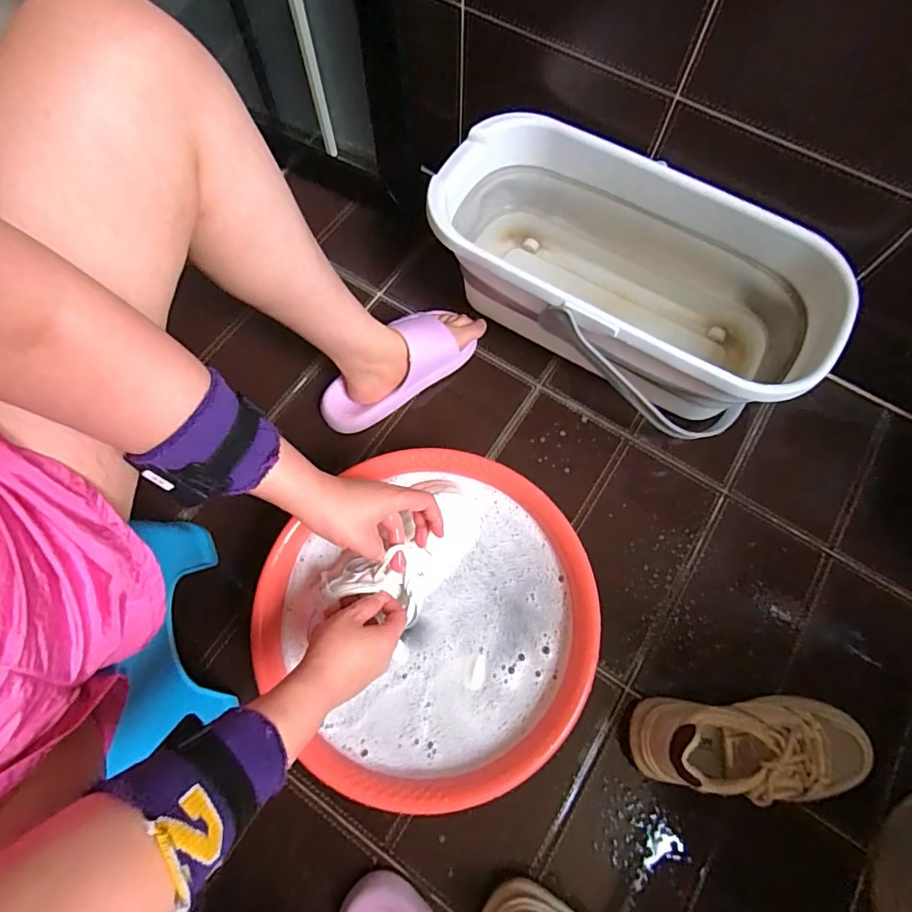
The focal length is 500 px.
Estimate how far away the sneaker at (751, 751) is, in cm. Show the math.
Edges: (630, 751), (874, 751)
Real size across the view ≈ 26.6 cm
Size in the image = 874 − 630 = 244 px
Distance = focal length × real size / size in the image = 500 × 26.6 / 244 = 54.5 cm
